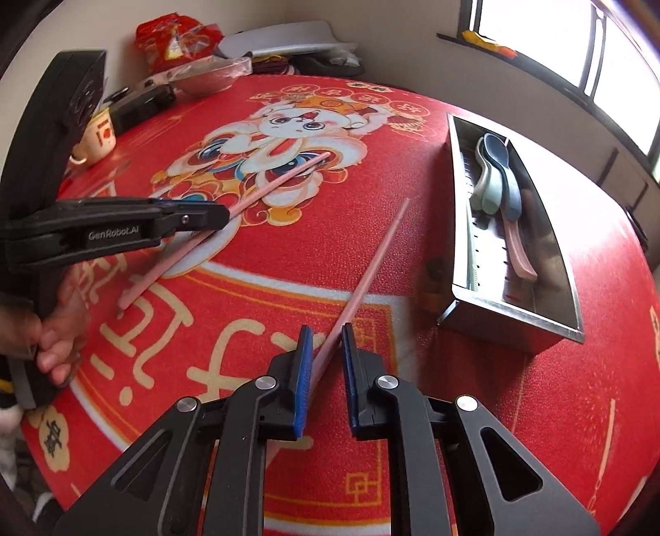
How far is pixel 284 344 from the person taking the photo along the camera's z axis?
129mm

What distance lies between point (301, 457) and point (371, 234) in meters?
0.143

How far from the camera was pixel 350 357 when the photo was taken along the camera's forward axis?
94 mm

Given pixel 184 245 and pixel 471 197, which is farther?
pixel 471 197

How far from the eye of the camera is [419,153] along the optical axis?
0.250 metres

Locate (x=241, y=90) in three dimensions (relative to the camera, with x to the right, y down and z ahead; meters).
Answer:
(-0.181, -0.399, 0.426)

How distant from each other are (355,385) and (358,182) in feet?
0.578

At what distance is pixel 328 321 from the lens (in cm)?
13.7

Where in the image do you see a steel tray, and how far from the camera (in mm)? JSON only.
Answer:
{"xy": [461, 198], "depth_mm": 139}

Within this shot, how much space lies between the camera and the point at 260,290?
147mm

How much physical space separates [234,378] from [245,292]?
0.171 ft

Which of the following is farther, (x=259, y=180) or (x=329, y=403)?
(x=259, y=180)

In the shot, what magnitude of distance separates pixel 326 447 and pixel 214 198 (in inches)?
7.89

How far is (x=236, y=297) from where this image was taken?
0.144 metres

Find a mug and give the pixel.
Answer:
(96, 137)

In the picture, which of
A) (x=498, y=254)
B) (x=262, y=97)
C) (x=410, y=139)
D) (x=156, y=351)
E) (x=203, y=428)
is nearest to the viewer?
(x=203, y=428)

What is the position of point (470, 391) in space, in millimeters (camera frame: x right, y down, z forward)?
(79, 63, 111)

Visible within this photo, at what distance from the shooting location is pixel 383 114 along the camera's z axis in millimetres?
320

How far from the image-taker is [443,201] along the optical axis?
0.655 ft
